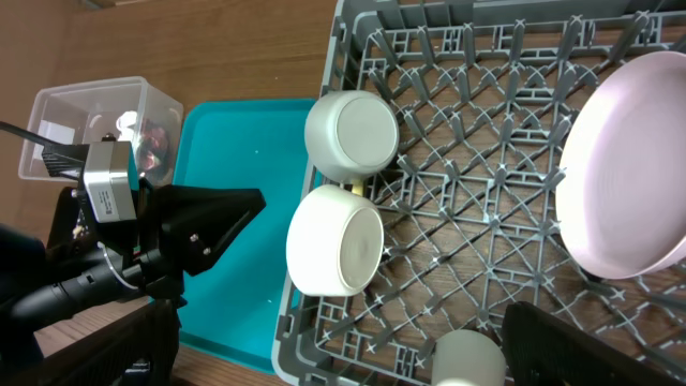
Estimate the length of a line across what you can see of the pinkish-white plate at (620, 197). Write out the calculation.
Physical size ≈ 18.4 cm
Edge pixels: (620, 68), (620, 278)
Size in the image = 278 - 68 = 210 px
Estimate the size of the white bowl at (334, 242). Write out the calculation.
Physical size ≈ 11.6 cm
Edge pixels: (334, 186), (334, 295)
Size in the image = 295 - 186 = 109 px
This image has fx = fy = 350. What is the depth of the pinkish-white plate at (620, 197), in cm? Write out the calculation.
Distance from the camera = focal length · physical size / size in the image = 350 · 18.4 / 210 = 30.7 cm
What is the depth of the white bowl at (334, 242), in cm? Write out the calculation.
Distance from the camera = focal length · physical size / size in the image = 350 · 11.6 / 109 = 37.2 cm
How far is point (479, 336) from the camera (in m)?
0.38
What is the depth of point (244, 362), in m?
0.51
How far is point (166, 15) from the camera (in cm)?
74.6
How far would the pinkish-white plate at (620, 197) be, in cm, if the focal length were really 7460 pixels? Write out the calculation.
Distance from the camera = focal length · physical size / size in the image = 7460 · 18.4 / 210 = 653.6 cm
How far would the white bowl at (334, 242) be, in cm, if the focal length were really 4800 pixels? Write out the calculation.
Distance from the camera = focal length · physical size / size in the image = 4800 · 11.6 / 109 = 510.8 cm
